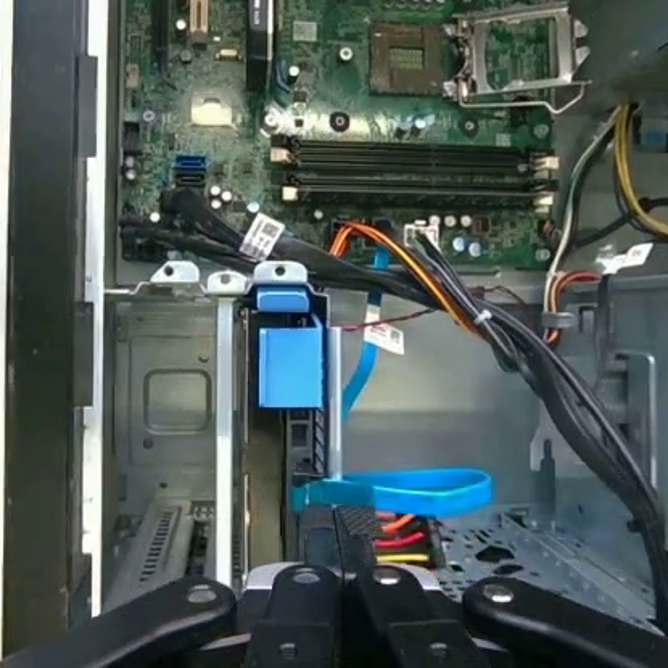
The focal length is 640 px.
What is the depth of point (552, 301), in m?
0.345
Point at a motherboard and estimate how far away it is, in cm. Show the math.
Pixel: (338, 57)
Endpoints: (120, 78), (552, 83)
Apparent size = √((552 - 120)² + (83 - 78)²) = 432 px
Physical size ≈ 23.6 cm
Distance from the camera = focal length · physical size / apparent size = 640 · 23.6 / 432 = 35.0 cm
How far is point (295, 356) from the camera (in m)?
0.210
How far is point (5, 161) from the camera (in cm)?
18.8
